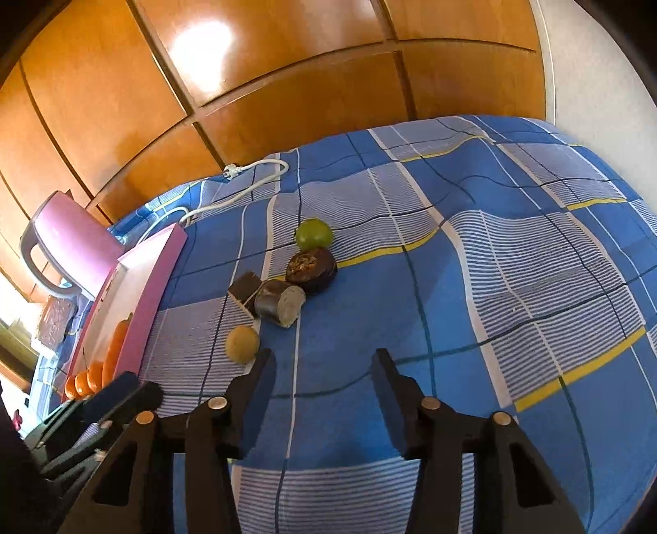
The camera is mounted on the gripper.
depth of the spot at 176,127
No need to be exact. 36 cm
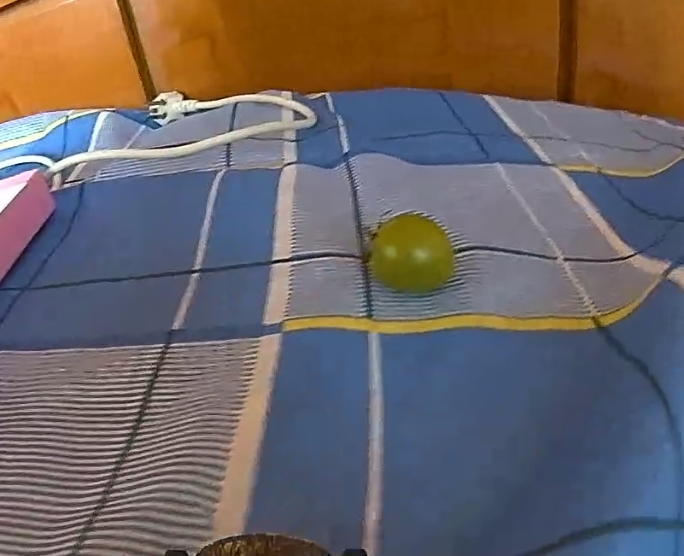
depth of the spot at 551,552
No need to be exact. 11 cm
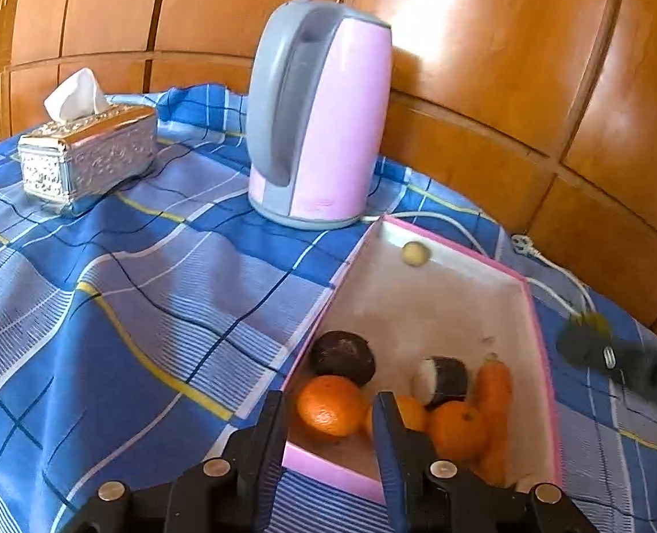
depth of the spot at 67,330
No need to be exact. 17 cm
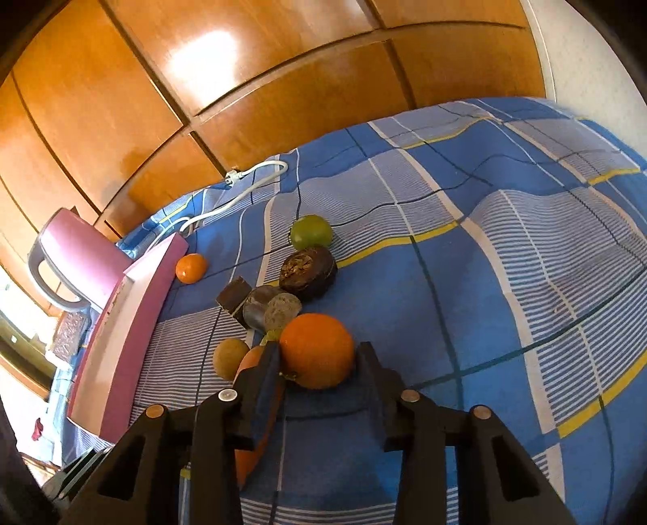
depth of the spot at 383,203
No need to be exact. 21 cm
